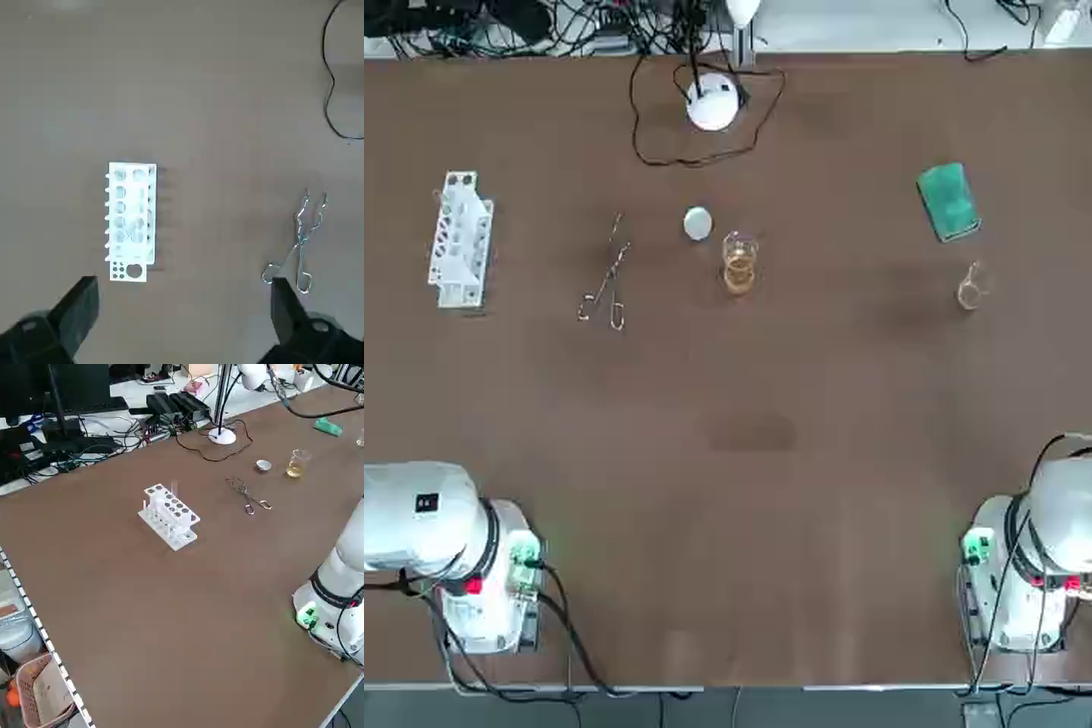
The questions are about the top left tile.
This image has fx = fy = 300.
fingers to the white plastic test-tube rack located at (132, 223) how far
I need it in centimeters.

40.7 centimeters

